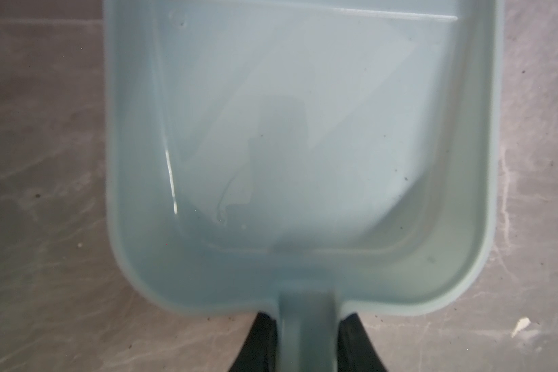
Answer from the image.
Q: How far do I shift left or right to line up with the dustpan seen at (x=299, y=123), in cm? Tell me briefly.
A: Just about 0.2 cm left.
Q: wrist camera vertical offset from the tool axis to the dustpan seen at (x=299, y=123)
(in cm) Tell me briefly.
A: Should be 6.1 cm up.
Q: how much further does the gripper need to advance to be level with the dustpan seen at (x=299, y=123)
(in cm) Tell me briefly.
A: It's 2.4 cm.
